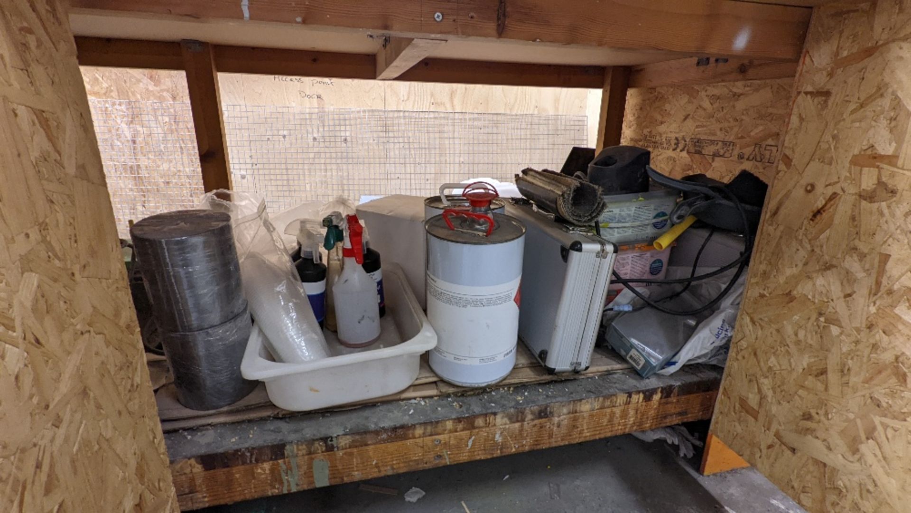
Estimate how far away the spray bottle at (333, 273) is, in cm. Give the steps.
Endpoints: (333, 211), (333, 332)
Physical size: about 28.9 cm
Apparent size = 332 - 211 = 121 px
Focal length: about 440 px
Distance from the camera = focal length * physical size / apparent size = 440 * 28.9 / 121 = 105.1 cm
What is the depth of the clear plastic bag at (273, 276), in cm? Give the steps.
Endpoints: (225, 189), (307, 362)
Physical size: about 40.3 cm
Apparent size = sqrt((307 - 225)^2 + (362 - 189)^2) = 191 px
Distance from the camera = focal length * physical size / apparent size = 440 * 40.3 / 191 = 92.8 cm
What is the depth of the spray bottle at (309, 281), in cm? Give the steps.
Endpoints: (306, 220), (322, 329)
Physical size: about 26.8 cm
Apparent size = sqrt((322 - 306)^2 + (329 - 220)^2) = 110 px
Distance from the camera = focal length * physical size / apparent size = 440 * 26.8 / 110 = 107.2 cm
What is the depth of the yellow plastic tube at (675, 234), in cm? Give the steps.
Endpoints: (654, 249), (695, 217)
Physical size: about 13.8 cm
Apparent size = sqrt((695 - 654)^2 + (249 - 217)^2) = 52 px
Distance from the camera = focal length * physical size / apparent size = 440 * 13.8 / 52 = 116.8 cm
